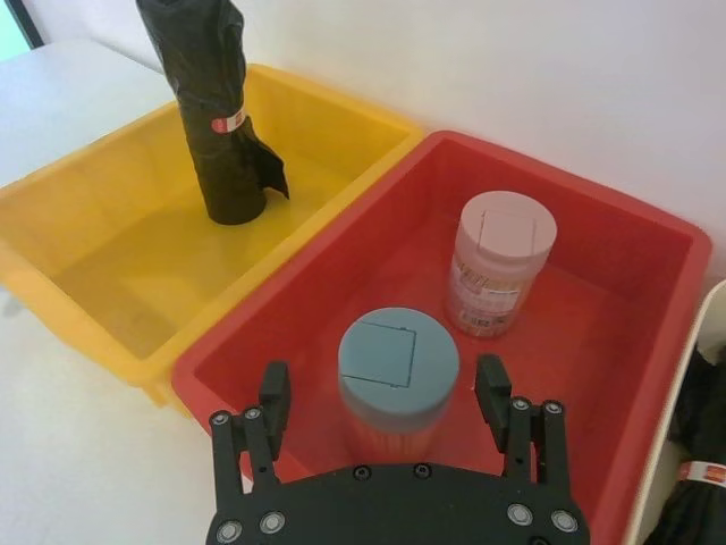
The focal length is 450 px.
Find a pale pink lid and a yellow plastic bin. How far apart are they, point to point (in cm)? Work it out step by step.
Pale pink lid: pixel (503, 257), depth ≈ 22.1 cm
Yellow plastic bin: pixel (68, 193), depth ≈ 29.6 cm
Offset across the image ≈ 27.1 cm
Depth offset = 29.6 - 22.1 = 7.5 cm
Total distance = √(offset across the image² + depth offset²) = √(27.1² + 7.5²) = 28.1 cm
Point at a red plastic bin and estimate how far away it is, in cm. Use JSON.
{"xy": [635, 216], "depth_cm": 25.9}
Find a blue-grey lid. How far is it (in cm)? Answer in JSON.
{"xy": [398, 360], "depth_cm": 17.9}
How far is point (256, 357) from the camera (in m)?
0.23
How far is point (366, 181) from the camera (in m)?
0.28
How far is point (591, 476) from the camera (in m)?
0.18
